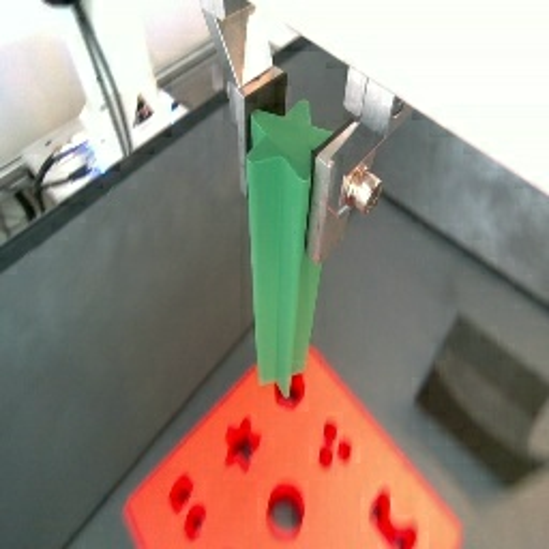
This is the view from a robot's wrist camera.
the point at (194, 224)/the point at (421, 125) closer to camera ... the point at (194, 224)
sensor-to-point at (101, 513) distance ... 36.9 centimeters
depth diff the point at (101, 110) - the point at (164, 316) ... 11.0 centimeters
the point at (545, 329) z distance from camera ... 46.4 centimeters
